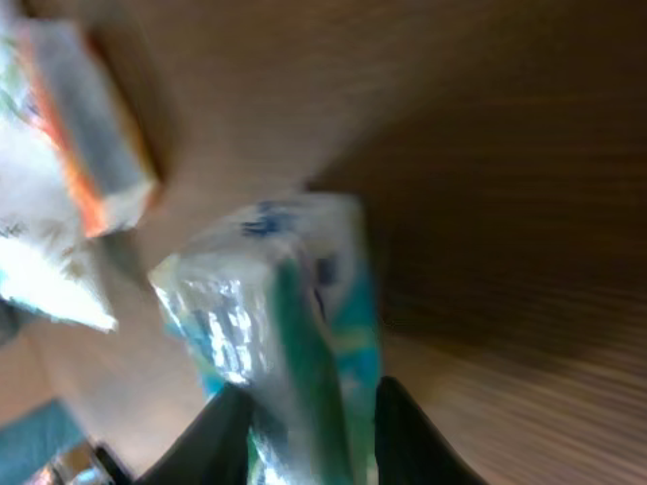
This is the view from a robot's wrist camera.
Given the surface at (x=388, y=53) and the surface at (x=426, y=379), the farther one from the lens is the surface at (x=426, y=379).
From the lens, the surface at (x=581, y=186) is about 7.1 centimeters away.
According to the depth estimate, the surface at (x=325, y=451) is 7.9 centimeters from the camera.
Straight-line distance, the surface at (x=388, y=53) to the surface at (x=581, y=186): 4.3 centimeters.
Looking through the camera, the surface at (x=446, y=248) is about 9.3 centimeters away.
